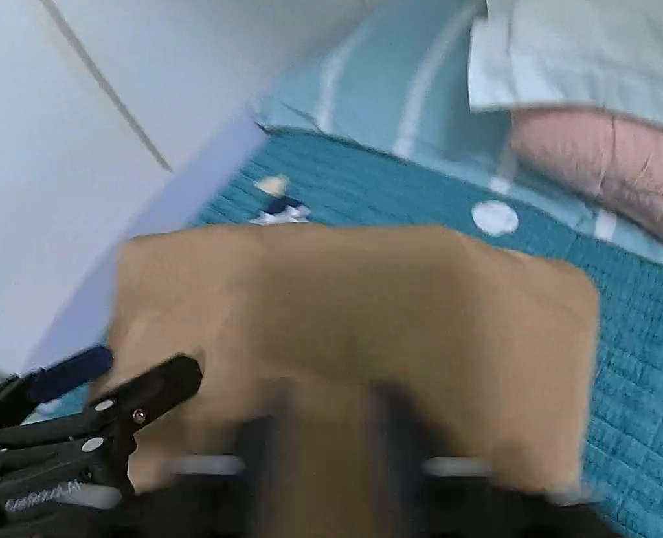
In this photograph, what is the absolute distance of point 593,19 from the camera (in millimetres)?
184

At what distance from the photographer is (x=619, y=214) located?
26.3 centimetres

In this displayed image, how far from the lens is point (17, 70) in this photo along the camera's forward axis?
0.255m

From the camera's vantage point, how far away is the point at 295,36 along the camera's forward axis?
0.474 metres

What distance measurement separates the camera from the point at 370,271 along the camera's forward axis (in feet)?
0.447

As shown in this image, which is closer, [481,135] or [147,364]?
[147,364]

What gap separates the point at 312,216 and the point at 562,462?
0.338 meters

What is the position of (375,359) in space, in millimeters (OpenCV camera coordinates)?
(13, 28, 119)

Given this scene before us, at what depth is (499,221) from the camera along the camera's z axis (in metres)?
0.330

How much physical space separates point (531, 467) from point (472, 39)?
0.273 m

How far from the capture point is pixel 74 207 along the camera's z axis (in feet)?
1.161

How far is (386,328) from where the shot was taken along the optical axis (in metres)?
0.123

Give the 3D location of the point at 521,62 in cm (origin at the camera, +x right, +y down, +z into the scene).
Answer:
(12.6, -14.0, 21.9)

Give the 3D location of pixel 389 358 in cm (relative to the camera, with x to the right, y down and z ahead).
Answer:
(1.8, 2.7, 11.8)

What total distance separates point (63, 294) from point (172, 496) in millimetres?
398

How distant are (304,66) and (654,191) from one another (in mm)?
404

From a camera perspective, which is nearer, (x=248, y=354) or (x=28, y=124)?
(x=248, y=354)

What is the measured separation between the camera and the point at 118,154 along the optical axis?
1.226 feet

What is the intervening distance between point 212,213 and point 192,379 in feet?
1.112

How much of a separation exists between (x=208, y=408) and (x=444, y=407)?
0.081 meters

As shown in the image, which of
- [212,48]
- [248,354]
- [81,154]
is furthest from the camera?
[212,48]

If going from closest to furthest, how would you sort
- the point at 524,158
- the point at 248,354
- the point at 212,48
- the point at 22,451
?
the point at 22,451
the point at 248,354
the point at 524,158
the point at 212,48

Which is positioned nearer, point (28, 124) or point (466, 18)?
point (28, 124)
